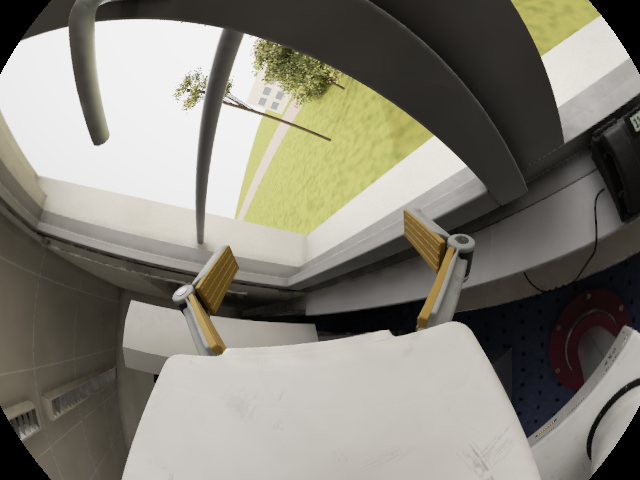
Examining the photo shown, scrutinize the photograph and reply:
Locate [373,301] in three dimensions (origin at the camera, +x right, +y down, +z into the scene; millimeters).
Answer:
(157, 181, 608)

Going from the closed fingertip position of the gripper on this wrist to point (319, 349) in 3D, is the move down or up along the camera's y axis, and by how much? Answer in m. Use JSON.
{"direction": "down", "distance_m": 0.031}

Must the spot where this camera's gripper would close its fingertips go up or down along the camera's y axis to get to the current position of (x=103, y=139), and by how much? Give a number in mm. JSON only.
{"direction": "up", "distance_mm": 80}

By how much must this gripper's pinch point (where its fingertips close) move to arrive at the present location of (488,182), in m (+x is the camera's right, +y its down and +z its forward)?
(0.242, -0.081, 0.063)

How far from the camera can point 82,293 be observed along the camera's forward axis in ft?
3.283

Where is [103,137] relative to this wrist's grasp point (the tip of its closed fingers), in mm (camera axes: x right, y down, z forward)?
(-170, -82, -76)

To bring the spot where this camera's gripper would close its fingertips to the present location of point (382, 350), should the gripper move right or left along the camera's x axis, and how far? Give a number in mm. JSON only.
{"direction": "right", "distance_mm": 18}

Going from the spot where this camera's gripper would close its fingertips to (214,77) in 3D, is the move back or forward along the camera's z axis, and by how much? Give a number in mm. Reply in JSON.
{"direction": "forward", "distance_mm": 56}

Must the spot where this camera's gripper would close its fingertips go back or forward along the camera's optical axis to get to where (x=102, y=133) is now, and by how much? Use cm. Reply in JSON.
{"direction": "back", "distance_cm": 7.9}

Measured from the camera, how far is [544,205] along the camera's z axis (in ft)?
0.771

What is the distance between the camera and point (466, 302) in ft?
1.876

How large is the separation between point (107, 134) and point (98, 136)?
0.010m

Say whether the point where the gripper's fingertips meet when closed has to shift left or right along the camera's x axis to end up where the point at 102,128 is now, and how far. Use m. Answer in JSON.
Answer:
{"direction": "left", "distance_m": 0.165}

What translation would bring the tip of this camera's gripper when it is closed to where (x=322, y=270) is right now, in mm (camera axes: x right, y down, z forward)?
(11, 95, 497)

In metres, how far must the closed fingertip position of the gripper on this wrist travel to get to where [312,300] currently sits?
0.817

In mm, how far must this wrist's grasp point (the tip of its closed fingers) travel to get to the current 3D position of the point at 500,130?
281

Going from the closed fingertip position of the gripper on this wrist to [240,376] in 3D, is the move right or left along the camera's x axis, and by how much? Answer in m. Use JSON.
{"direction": "left", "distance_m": 0.017}

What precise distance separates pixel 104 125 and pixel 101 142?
0.051 feet

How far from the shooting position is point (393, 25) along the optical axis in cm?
8.9
